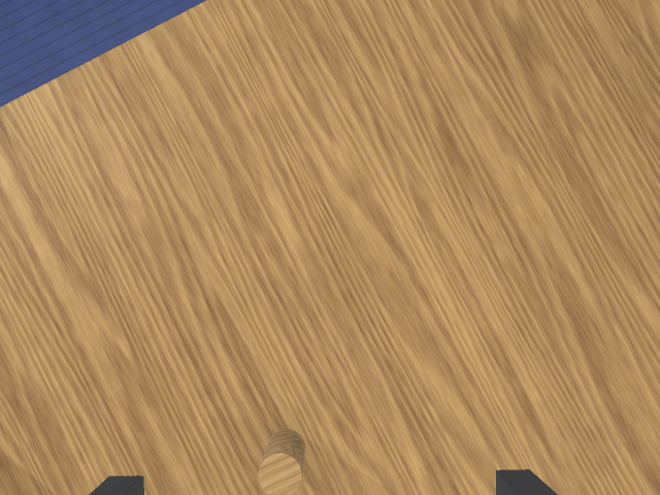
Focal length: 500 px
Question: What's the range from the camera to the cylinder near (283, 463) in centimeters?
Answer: 31.3

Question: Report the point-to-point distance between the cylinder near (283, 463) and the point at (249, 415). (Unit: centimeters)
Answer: 5.6

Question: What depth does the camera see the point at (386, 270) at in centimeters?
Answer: 36.1

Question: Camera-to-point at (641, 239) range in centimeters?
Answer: 36.1

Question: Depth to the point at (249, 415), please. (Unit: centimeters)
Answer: 35.9

